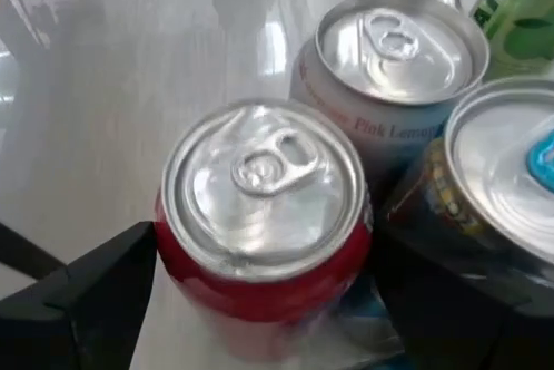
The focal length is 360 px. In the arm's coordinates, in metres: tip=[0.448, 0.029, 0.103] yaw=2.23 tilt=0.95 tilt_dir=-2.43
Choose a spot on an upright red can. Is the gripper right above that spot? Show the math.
Upright red can: pixel (260, 222)
Going straight down, the gripper lands at: (262, 243)
Gap right in the picture ~ -0.001 m
Gap up in the picture ~ -0.004 m
Picture right, in the arm's axes = (cos(yaw), sin(yaw)) = (cos(2.23), sin(2.23)) = (-0.612, 0.790)
Picture up, in the arm's axes = (-sin(yaw), cos(yaw)) = (-0.790, -0.612)
Move = gap right * picture right + gap up * picture up = -0.001 * (-0.612, 0.790) + (-0.004) * (-0.790, -0.612) = (0.004, 0.002) m
Goal = tip + move = (0.448, 0.029) + (0.004, 0.002) = (0.452, 0.031) m
Length of the move = sqrt(0.004**2 + 0.002**2) = 0.004 m
Lined up (within 0.02 m)? 0.004 < 0.02, so yes
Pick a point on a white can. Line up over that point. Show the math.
White can: pixel (389, 64)
Going straight down, the gripper lands at: (262, 243)
Gap right in the picture ~ 0.045 m
Gap up in the picture ~ 0.053 m
Picture right, in the arm's axes = (cos(yaw), sin(yaw)) = (cos(2.23), sin(2.23)) = (-0.612, 0.790)
Picture up, in the arm's axes = (-sin(yaw), cos(yaw)) = (-0.790, -0.612)
Move = gap right * picture right + gap up * picture up = 0.045 * (-0.612, 0.790) + 0.053 * (-0.790, -0.612) = (-0.069, 0.003) m
Goal = tip + move = (0.448, 0.029) + (-0.069, 0.003) = (0.379, 0.032) m
Length of the move = sqrt((-0.069)**2 + 0.003**2) = 0.069 m
Lined up already (within 0.02 m)? 0.069 >= 0.02, so no
